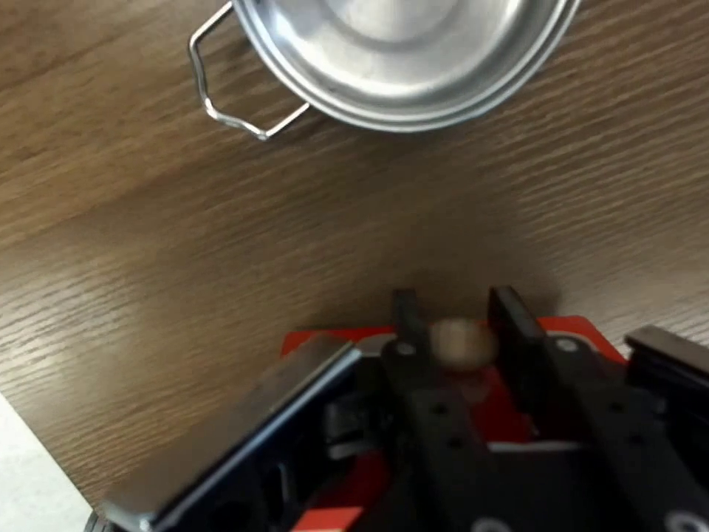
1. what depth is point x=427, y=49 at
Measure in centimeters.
17.7 centimeters
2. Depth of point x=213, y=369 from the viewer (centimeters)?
22.7 centimeters
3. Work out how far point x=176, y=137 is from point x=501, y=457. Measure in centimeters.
15.4 centimeters
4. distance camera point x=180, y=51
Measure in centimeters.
18.2 centimeters
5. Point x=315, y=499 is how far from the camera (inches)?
4.4 inches
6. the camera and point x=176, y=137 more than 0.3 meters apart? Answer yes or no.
no
